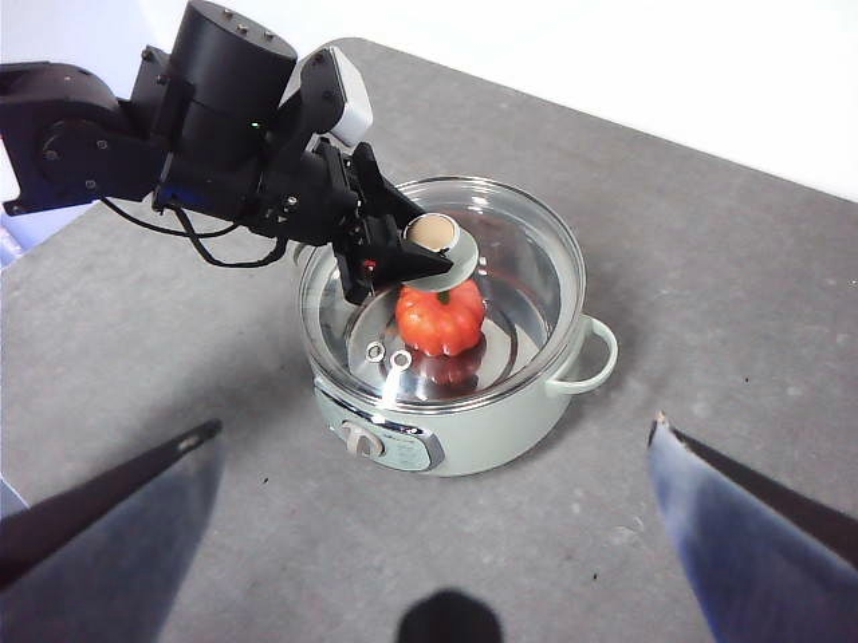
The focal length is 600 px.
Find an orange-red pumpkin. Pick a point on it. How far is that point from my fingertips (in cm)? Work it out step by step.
Where the fingertips would meet: at (439, 435), depth ≈ 13.4 cm
Orange-red pumpkin: at (441, 320), depth ≈ 51.8 cm
Ahead = object depth − fingertip depth = 51.8 − 13.4 = 38.4 cm
Right of the fingertips ≈ 0.2 cm
Down from the fingertips ≈ -2.5 cm
Distance = √(ahead² + right² + down²) = √(38.4² + 0.2² + (-2.5)²) = 38.5 cm
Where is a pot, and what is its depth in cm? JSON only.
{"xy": [510, 417], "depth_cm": 46.0}
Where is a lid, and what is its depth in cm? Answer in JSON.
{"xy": [530, 268], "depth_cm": 56.5}
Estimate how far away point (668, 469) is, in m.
0.121
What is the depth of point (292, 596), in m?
0.496
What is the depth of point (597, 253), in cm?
68.3
